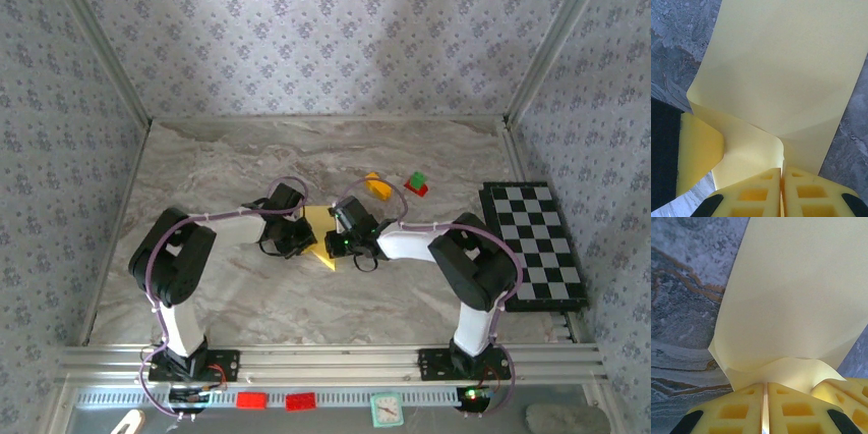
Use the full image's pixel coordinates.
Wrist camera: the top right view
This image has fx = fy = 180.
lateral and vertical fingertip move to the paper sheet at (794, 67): Right 6 mm, then up 51 mm
